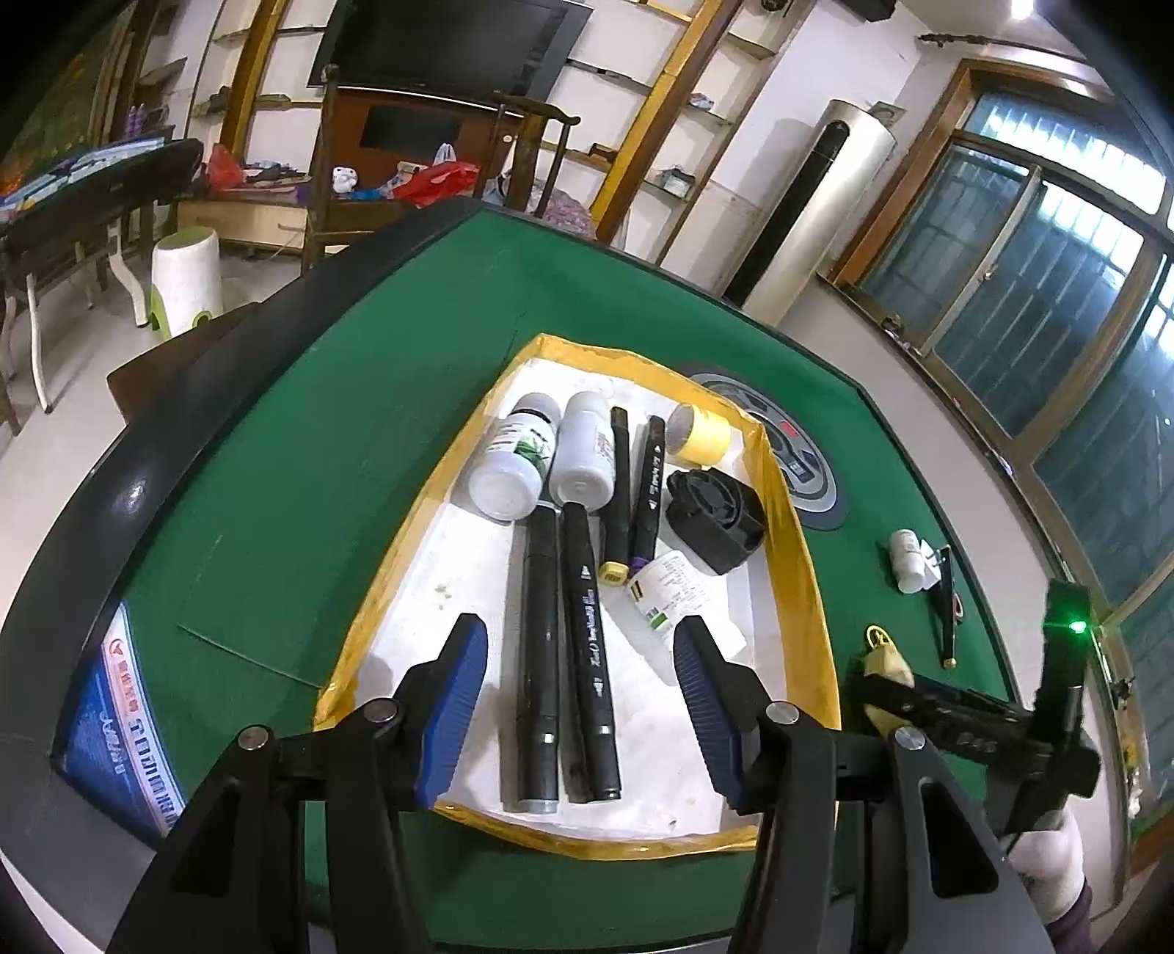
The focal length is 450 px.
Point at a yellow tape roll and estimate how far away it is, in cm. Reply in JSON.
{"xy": [701, 435], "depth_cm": 29.8}
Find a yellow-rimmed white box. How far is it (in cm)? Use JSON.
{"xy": [786, 514], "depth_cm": 25.9}
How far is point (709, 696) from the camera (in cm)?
8.6
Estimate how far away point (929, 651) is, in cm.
31.4
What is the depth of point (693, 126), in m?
1.558
